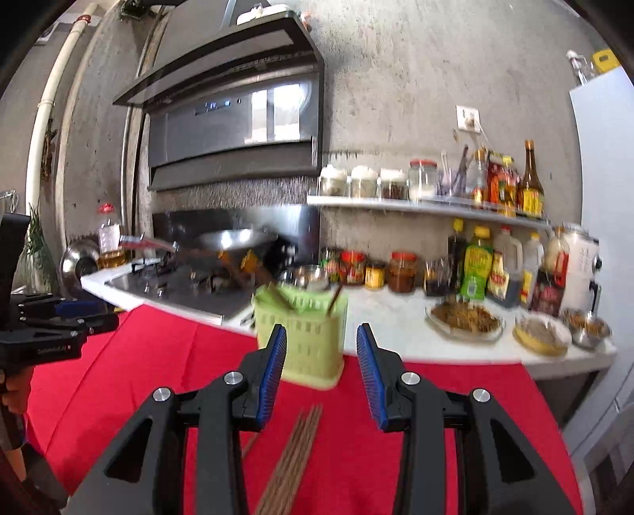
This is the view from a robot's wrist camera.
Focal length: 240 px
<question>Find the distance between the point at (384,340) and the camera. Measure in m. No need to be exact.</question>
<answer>I'd say 0.50 m.</answer>
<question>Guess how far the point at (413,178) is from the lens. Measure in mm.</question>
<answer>About 652 mm from the camera.</answer>
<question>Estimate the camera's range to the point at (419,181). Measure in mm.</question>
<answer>Depth: 637 mm.</answer>
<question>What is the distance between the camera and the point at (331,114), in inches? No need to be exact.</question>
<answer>I'd say 29 in.</answer>
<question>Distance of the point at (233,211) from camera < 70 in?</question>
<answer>yes</answer>
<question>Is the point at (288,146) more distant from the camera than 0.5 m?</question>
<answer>yes</answer>
